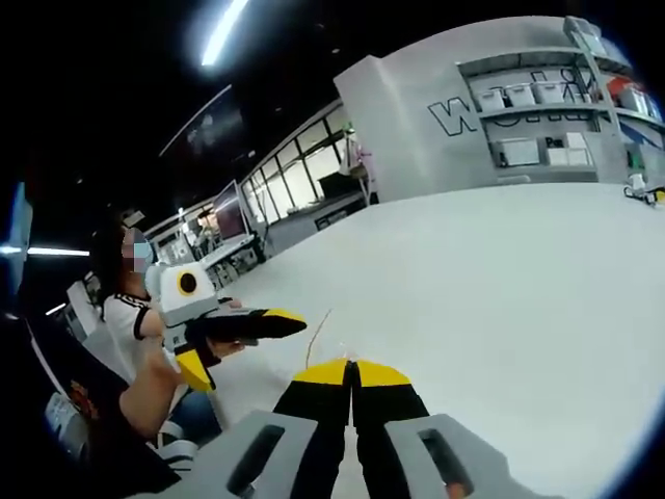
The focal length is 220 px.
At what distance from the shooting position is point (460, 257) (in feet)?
1.257

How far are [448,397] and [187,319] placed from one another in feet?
0.938

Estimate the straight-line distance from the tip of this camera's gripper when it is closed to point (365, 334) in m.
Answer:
0.167

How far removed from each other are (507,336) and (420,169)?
2607mm

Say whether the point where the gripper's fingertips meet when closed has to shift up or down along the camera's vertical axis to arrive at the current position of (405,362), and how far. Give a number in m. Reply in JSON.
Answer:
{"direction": "down", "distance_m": 0.057}

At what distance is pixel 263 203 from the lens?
218.08 inches

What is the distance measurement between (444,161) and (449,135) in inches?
12.81

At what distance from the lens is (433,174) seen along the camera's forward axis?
2.321m

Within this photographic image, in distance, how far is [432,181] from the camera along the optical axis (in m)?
2.375

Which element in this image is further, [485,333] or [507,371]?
[485,333]

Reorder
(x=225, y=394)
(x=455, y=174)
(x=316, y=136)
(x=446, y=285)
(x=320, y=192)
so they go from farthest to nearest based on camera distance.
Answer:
1. (x=320, y=192)
2. (x=316, y=136)
3. (x=455, y=174)
4. (x=446, y=285)
5. (x=225, y=394)

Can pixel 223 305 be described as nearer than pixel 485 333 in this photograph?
No

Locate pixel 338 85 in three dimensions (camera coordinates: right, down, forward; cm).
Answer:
(-10.1, -244.3, 237.4)

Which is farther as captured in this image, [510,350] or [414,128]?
[414,128]

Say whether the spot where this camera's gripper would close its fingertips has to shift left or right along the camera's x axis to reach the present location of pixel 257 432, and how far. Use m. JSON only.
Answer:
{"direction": "left", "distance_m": 0.038}

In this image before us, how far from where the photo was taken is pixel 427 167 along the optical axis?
7.649 feet

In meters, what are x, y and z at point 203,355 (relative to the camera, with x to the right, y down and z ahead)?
(-0.192, 0.129, 0.230)

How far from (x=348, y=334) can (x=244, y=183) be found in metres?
6.338

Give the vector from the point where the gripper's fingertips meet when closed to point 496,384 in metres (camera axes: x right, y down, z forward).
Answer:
(0.125, 0.058, 0.012)

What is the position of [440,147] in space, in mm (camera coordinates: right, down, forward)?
(1086, -1289, 2113)

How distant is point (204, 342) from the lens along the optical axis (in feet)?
0.744

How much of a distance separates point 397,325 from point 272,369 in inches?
7.30

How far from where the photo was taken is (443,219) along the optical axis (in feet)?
2.080

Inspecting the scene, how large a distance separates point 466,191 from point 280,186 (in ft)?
16.090

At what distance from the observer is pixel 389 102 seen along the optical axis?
2146 millimetres

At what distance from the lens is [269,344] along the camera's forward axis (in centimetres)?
33.5

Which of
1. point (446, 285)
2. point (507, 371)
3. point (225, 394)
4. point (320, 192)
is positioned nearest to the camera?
point (507, 371)
